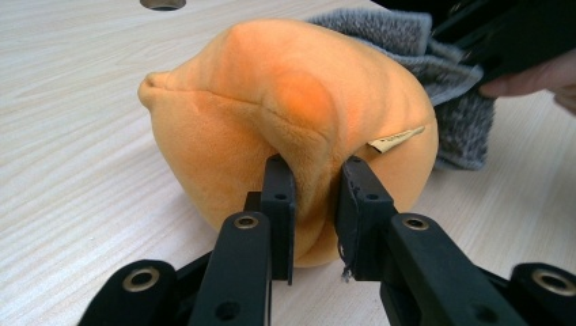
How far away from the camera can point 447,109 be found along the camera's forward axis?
0.613 feet

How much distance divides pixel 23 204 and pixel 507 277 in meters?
0.288

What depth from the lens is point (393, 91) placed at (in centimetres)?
10.8

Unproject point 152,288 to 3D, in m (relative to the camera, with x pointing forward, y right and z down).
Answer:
(0.056, -0.026, 0.024)

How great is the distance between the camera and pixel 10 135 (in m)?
0.192

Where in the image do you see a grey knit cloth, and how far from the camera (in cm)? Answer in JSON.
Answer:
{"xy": [448, 102], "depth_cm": 18.4}

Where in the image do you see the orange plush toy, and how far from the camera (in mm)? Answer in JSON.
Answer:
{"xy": [292, 128], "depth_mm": 87}

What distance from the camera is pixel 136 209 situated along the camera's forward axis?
0.567 feet

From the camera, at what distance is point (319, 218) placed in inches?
4.02

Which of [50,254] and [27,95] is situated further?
[27,95]

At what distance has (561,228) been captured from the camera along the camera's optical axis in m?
0.211

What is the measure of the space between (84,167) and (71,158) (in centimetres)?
1.3

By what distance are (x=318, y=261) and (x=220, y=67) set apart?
86mm

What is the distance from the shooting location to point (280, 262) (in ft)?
0.263

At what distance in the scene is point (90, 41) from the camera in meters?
0.268

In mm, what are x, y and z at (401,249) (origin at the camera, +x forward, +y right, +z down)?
(65, 25, 19)

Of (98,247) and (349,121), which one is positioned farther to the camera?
(98,247)

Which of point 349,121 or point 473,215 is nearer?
point 349,121

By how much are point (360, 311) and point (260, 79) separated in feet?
0.432
